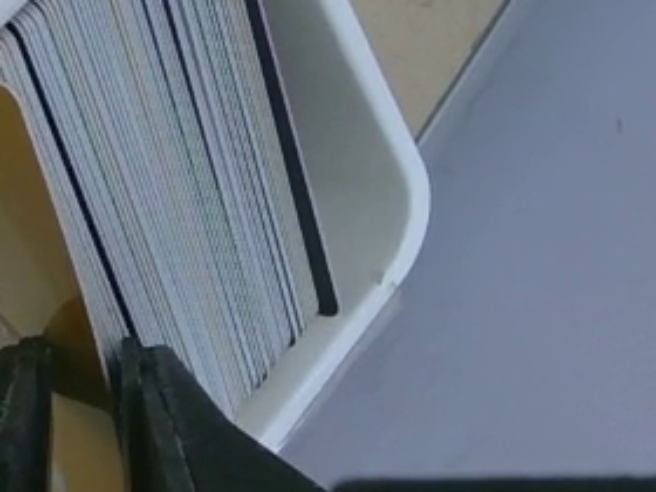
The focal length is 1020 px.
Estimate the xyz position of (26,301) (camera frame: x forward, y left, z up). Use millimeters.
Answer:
(147, 45, -9)

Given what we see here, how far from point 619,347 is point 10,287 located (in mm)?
199

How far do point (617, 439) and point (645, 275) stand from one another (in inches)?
1.95

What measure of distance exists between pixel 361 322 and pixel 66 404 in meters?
0.06

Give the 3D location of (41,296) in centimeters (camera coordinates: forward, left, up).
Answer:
(14.4, 4.1, -0.8)

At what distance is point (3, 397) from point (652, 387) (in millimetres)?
217

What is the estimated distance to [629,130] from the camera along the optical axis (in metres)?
0.34

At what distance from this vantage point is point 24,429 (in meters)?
0.10

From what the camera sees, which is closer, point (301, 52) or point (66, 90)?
point (66, 90)

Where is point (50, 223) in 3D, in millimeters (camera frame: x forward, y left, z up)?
(131, 37, 3)

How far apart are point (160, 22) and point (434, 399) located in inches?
7.71

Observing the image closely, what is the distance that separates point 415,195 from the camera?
190mm

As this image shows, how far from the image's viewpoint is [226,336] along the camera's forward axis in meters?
0.17

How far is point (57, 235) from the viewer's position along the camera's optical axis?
0.433ft

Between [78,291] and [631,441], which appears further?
[631,441]

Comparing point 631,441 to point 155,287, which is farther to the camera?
point 631,441

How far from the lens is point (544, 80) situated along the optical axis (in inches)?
14.39

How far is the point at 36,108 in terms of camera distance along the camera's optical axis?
0.13 meters

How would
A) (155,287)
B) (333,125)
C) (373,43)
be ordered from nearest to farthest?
1. (155,287)
2. (333,125)
3. (373,43)

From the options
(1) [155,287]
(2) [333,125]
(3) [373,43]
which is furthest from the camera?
(3) [373,43]

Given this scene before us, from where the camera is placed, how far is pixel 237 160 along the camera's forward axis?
0.16m

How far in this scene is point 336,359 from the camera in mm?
188
